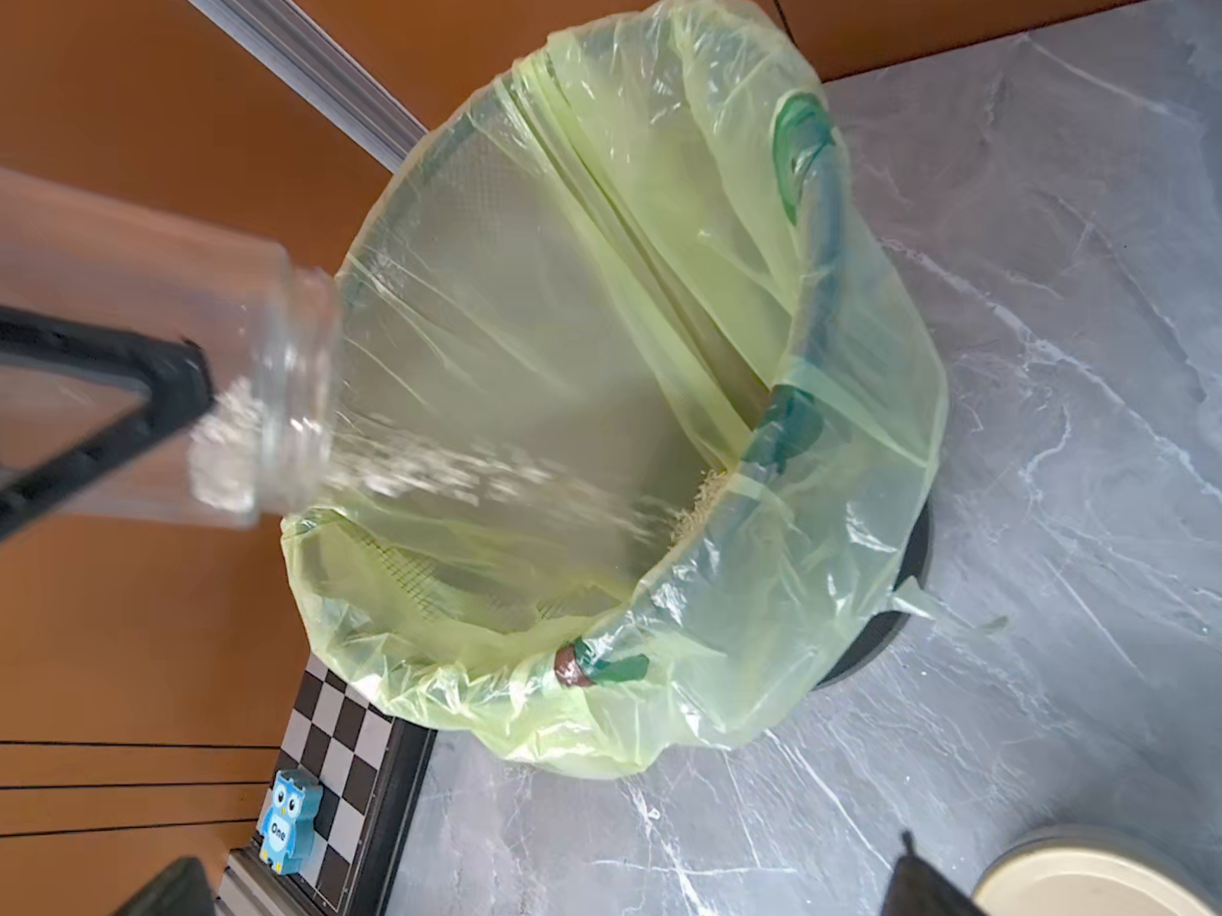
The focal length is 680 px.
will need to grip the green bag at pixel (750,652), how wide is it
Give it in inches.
9.3 inches.
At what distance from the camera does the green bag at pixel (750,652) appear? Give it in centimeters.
18.0 centimeters.
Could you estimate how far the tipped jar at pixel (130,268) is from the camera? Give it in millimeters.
181 millimeters.
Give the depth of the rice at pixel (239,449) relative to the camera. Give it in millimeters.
196 millimeters.
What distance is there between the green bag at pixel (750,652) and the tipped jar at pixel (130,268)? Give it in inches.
7.5 inches.
